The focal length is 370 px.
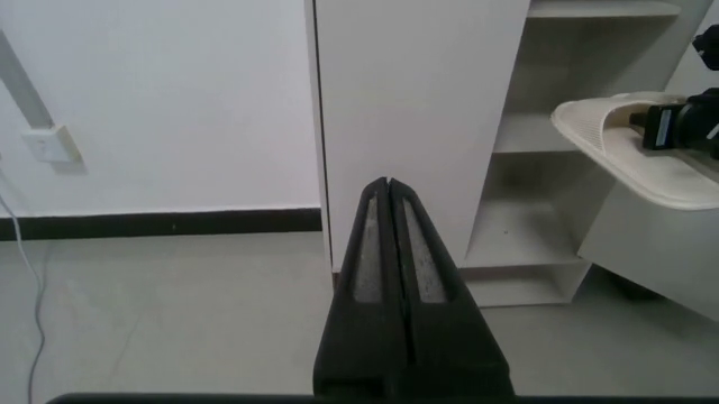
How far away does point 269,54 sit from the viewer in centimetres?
61.4

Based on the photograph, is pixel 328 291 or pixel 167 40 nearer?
pixel 167 40

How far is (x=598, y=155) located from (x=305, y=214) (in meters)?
0.574

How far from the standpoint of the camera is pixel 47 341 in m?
0.638

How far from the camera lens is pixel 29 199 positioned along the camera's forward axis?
748 mm

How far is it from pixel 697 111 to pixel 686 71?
18.7 centimetres

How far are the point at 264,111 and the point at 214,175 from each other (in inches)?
7.05

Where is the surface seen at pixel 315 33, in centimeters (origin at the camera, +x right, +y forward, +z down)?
(-4.1, 37.3, -17.9)

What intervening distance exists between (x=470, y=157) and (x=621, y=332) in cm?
50.5

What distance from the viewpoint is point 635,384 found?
1.980 ft

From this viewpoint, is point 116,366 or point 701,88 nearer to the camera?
point 701,88

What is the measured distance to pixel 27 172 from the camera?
2.338ft

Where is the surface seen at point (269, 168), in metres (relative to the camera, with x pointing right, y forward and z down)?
(-0.174, 0.739, -0.077)

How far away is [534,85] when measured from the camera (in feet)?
2.192

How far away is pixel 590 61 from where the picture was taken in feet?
1.913

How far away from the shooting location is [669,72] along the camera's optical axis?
436mm

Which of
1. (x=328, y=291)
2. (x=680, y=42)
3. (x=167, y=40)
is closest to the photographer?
(x=680, y=42)

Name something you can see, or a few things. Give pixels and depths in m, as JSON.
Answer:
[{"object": "white slippers", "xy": [629, 141], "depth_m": 0.348}]
